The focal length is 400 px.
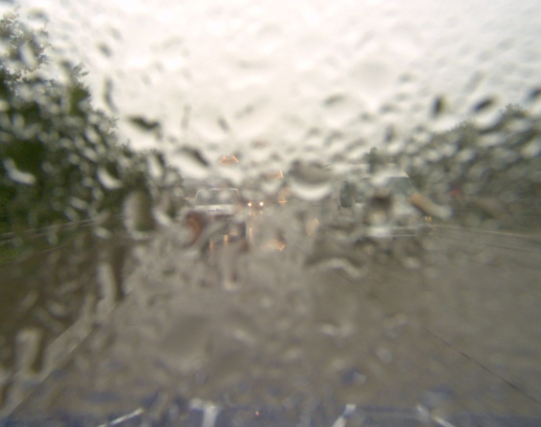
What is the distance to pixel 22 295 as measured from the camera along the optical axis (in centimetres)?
671

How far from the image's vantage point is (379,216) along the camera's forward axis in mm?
12483

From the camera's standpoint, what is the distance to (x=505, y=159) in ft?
197

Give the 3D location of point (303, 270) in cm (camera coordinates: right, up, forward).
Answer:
(64, -127, 926)

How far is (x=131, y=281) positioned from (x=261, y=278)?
2661 mm

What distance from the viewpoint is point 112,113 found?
2799 cm

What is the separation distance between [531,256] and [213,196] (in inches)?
406

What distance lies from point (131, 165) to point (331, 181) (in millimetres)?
30972

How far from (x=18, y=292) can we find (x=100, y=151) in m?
21.1

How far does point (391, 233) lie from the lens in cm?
1249

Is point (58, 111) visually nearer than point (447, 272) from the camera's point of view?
No

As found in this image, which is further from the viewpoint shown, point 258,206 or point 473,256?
point 258,206

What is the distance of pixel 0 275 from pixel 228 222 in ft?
24.8

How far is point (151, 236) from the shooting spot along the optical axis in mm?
17126

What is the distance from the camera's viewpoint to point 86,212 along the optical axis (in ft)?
83.8

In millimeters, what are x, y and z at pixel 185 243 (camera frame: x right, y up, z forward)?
(-3153, -1081, 14143)

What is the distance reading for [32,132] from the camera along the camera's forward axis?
2000cm

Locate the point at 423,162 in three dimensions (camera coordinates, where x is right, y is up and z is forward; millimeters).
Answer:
(26555, 9297, 77254)

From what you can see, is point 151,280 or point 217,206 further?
point 217,206

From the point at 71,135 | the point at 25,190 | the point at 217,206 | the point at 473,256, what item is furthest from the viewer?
the point at 71,135

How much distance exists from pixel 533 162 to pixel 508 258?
51.3m

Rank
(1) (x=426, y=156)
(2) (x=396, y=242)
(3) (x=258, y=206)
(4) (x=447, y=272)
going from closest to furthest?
(4) (x=447, y=272)
(2) (x=396, y=242)
(3) (x=258, y=206)
(1) (x=426, y=156)

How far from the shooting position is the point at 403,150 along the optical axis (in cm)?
8414
